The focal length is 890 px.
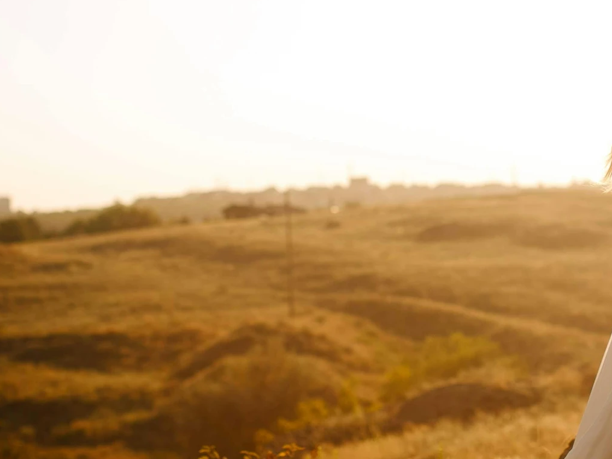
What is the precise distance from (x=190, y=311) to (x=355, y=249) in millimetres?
20441

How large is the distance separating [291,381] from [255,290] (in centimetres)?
2659

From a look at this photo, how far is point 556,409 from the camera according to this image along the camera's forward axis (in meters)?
19.3

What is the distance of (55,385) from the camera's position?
42.4m

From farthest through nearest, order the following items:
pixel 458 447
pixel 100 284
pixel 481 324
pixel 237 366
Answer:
pixel 100 284 > pixel 481 324 > pixel 237 366 > pixel 458 447

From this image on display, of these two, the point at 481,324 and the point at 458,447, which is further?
the point at 481,324

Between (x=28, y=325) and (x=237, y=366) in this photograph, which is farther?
(x=28, y=325)

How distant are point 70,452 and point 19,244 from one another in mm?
50554

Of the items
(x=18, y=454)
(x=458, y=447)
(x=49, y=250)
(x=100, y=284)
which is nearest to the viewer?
(x=458, y=447)

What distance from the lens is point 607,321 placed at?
46568 mm

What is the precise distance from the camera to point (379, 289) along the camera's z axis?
189 ft

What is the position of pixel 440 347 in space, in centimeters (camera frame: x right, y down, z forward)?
(622, 543, 4098)

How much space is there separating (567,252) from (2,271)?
137ft

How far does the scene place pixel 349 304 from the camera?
54.7 metres

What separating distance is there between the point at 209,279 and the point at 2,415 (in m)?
27.7

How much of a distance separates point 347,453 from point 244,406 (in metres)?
15.2

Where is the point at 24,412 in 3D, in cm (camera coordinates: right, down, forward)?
(-1130, 747, 3970)

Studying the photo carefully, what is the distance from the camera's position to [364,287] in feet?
194

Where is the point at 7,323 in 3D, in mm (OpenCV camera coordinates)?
(-16807, 5346, 55449)

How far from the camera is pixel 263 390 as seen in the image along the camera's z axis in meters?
35.1

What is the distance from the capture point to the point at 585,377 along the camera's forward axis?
2400 centimetres

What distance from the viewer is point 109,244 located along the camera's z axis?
82.1 m

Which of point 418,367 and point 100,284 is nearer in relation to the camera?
point 418,367
